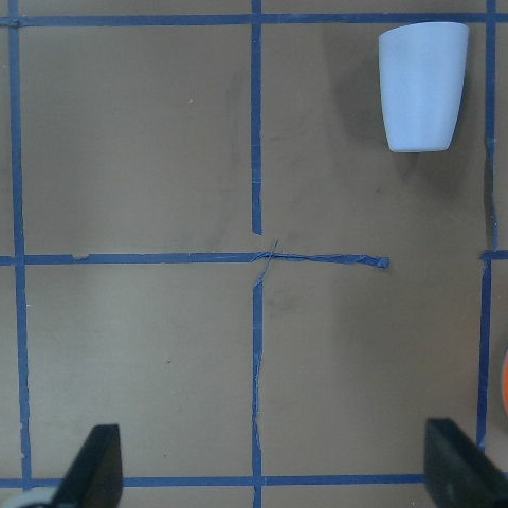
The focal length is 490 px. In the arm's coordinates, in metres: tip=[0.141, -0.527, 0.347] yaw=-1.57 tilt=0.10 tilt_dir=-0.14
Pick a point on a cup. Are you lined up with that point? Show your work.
Cup: at (422, 55)
Going straight down, the gripper lands at: (243, 310)
Offset right in the picture ≈ 0.159 m
Offset up in the picture ≈ 0.227 m
Picture right, in the arm's axes = (cos(yaw), sin(yaw)) = (cos(-1.57), sin(-1.57)) = (0.001, -1.000)
Picture up, in the arm's axes = (-sin(yaw), cos(yaw)) = (1.000, 0.001)
Move = offset right · picture right + offset up · picture up = 0.159 · (0.001, -1.000) + 0.227 · (1.000, 0.001) = (0.227, -0.159) m
Target = tip + move = (0.141, -0.527) + (0.227, -0.159) = (0.368, -0.686) m
Length of the move = √(0.227² + (-0.159)²) = 0.277 m
Lined up (within 0.02 m)? 0.277 ≥ 0.02, so no
